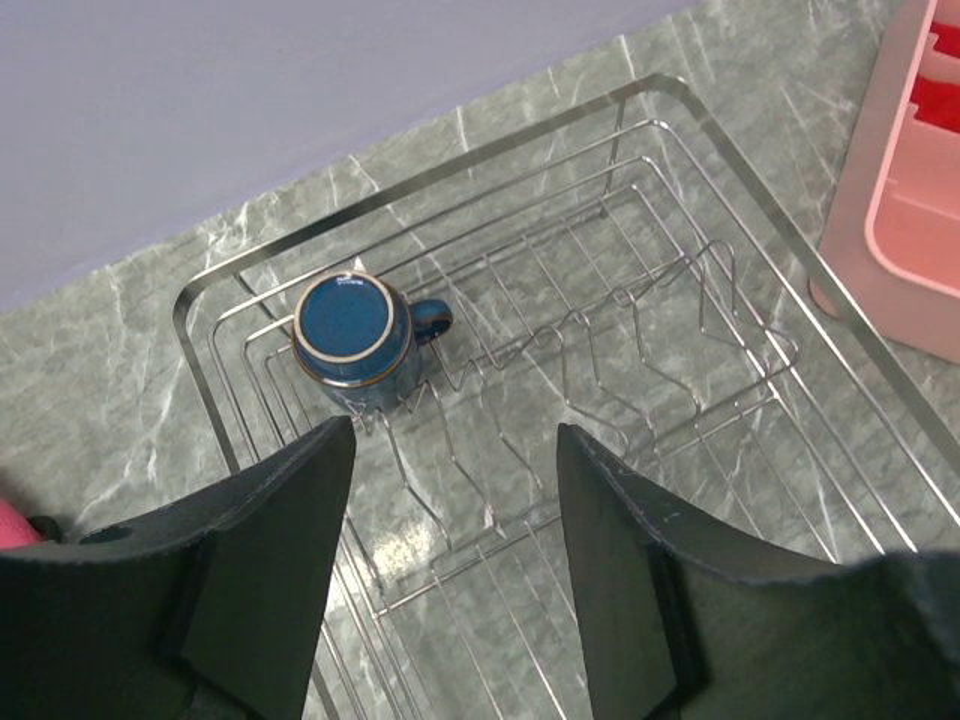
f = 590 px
Query: If this photo were mirrored horizontally, on which side of the mug would the gripper appear, left or right?
Result: Left.
Query: Hand placement for shoving the mug toward the gripper: left or right side of it, from the camera's view?
Result: Left.
